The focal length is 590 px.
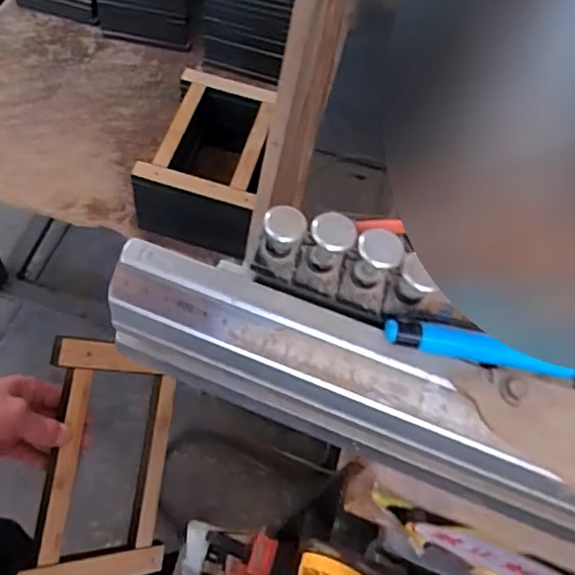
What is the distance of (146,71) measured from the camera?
47.58 inches

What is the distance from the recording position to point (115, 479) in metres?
1.423

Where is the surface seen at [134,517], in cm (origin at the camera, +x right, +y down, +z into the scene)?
(-17.3, 25.2, 66.5)

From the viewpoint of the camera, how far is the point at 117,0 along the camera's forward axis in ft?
3.816

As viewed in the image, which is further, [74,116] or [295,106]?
[74,116]

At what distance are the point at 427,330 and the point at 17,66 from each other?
1144 mm

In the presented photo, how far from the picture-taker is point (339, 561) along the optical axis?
47.4 cm

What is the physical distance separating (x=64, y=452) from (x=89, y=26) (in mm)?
1048

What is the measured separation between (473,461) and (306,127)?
18.36 inches

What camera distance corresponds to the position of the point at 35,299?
1553 mm

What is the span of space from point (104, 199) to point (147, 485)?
51.3 centimetres

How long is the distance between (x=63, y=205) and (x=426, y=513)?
77.8 centimetres

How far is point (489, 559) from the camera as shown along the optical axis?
0.409m

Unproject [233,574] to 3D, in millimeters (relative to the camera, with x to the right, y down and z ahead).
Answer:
(-92, 439, 964)

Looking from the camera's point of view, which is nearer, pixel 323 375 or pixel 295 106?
pixel 323 375

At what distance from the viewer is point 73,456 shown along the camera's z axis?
1.882ft

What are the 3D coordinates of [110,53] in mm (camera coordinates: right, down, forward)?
(-392, -515, 1201)

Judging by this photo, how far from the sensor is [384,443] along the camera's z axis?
1.020 ft

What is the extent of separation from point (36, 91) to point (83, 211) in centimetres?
35.2

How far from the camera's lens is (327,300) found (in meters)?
0.280

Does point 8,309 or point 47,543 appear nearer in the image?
point 47,543

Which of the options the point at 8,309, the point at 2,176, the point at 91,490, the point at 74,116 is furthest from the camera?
the point at 8,309

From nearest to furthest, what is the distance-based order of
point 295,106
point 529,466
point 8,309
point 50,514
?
point 529,466 < point 50,514 < point 295,106 < point 8,309
